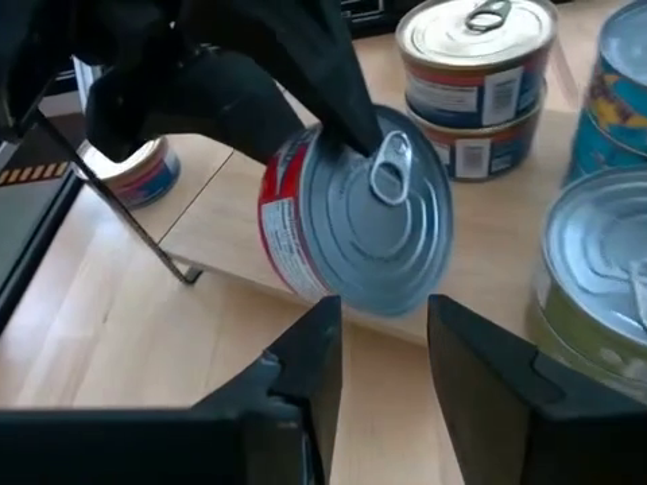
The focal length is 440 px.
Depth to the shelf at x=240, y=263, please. About 0.282 m.
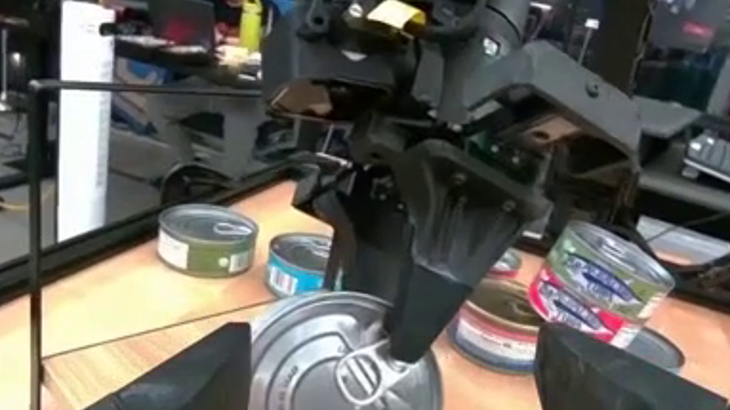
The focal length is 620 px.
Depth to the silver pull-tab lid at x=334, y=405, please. About 0.225 m.
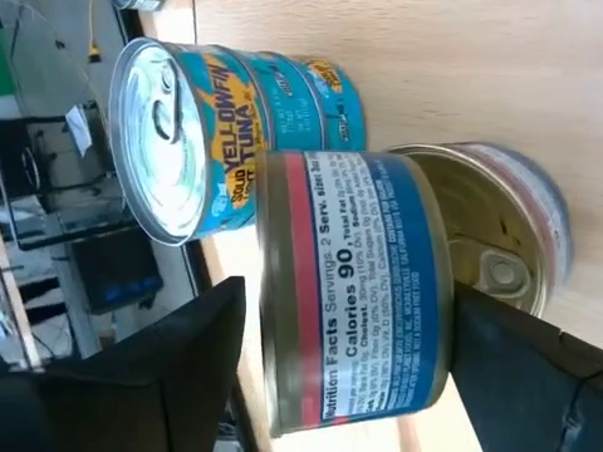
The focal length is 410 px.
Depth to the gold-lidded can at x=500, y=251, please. About 0.127 m.
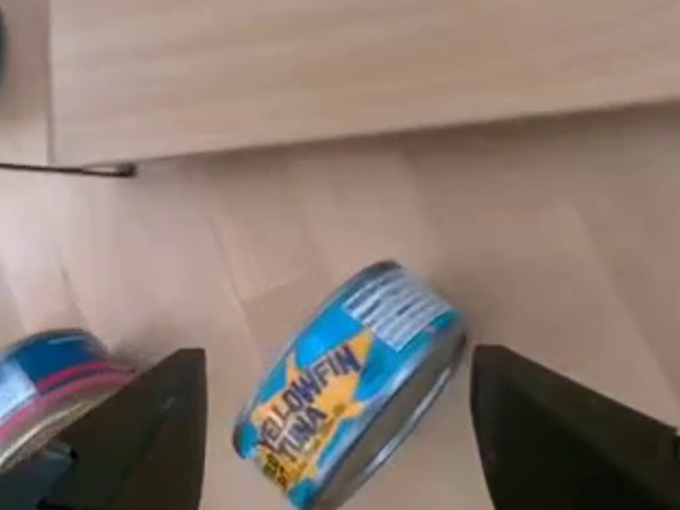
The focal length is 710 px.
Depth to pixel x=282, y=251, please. About 0.302 m.
